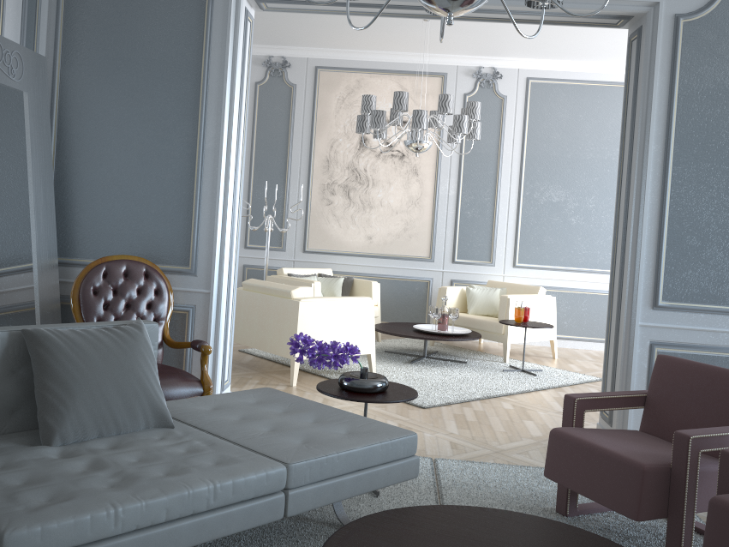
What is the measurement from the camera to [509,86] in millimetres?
7318

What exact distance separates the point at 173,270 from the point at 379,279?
150 inches

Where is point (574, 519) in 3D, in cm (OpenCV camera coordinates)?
(78, 92, 291)

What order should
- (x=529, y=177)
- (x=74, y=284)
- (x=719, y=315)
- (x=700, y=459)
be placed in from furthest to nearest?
(x=529, y=177)
(x=719, y=315)
(x=74, y=284)
(x=700, y=459)

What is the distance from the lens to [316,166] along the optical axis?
24.4ft

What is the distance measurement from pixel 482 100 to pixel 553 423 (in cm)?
388

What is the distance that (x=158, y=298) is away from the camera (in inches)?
147

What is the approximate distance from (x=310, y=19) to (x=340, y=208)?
1922mm

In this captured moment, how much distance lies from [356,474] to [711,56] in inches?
108

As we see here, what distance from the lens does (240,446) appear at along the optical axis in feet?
7.59

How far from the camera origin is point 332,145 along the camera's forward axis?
7430 mm

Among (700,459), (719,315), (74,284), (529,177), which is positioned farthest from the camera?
(529,177)

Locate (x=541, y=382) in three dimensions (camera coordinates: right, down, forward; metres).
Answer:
(1.27, 0.78, 5.54)

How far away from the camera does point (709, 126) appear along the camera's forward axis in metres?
3.72

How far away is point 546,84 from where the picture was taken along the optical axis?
7.30 m

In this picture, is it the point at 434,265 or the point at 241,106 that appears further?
the point at 434,265

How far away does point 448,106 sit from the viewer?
5571 mm

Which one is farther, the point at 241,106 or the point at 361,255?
the point at 361,255

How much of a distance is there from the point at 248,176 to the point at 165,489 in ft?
19.1

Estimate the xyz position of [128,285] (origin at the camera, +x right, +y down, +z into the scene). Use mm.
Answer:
(-1137, 60, 3628)

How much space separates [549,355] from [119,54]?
464cm

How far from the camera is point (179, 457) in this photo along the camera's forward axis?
215 centimetres
